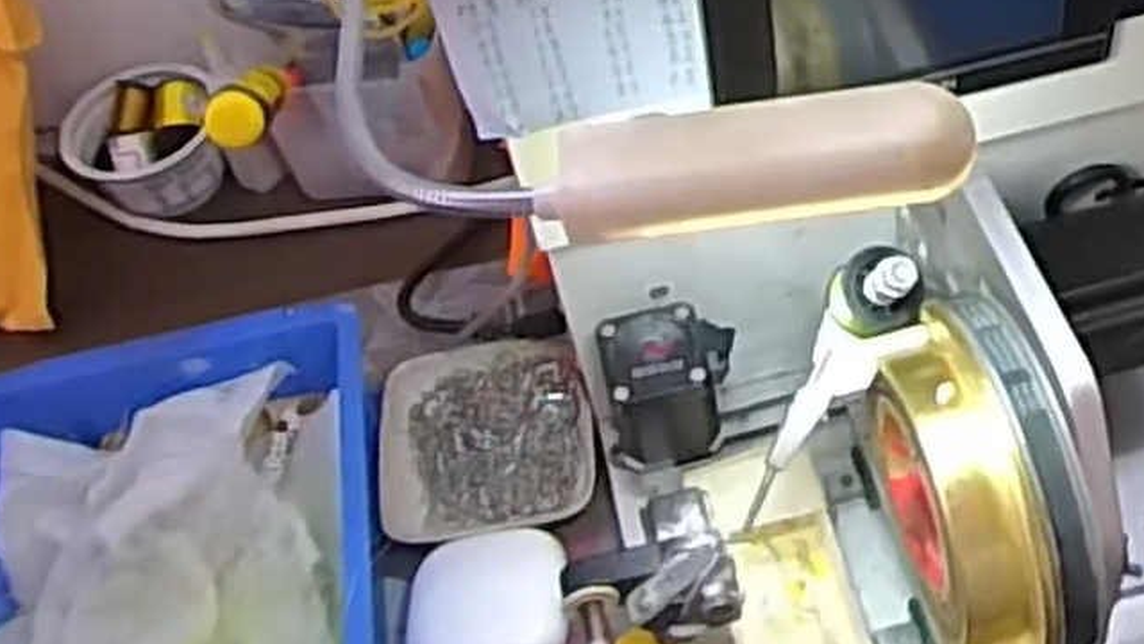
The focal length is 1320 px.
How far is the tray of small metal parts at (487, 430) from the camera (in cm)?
61.7
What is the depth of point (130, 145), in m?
0.710
